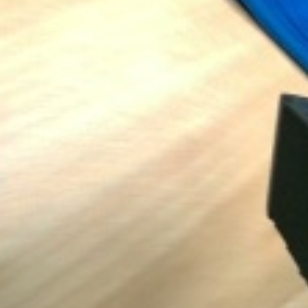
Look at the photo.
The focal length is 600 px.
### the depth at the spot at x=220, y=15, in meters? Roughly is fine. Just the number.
0.17

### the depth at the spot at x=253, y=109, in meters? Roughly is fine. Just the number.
0.16

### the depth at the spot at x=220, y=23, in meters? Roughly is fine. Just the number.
0.17

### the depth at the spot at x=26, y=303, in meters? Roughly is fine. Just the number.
0.12

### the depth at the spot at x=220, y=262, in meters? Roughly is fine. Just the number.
0.14

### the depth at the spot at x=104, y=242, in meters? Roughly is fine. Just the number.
0.13

